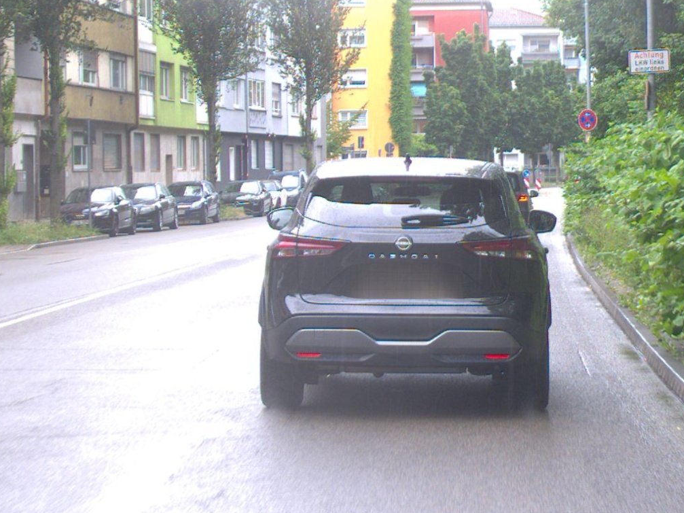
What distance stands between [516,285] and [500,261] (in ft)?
0.63

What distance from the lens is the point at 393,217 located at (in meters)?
13.4

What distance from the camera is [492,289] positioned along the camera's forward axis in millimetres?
13565

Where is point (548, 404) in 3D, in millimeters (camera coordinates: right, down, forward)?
(1217, 870, 13719)

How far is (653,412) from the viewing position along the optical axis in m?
14.3

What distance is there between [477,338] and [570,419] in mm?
717

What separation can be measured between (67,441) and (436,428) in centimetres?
219

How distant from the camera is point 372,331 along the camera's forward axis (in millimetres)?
13477

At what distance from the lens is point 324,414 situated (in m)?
14.4

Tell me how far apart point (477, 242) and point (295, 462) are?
7.24 ft

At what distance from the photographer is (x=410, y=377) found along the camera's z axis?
13573mm

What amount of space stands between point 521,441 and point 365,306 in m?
1.20

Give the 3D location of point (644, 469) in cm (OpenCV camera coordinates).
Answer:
(154, 107, 1182)

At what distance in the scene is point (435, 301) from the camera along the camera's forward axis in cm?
1353

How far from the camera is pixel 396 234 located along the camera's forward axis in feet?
44.3

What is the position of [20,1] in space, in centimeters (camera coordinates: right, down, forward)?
(-747, -589, 5426)

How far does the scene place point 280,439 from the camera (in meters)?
13.3

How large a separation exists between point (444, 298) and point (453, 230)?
399 millimetres
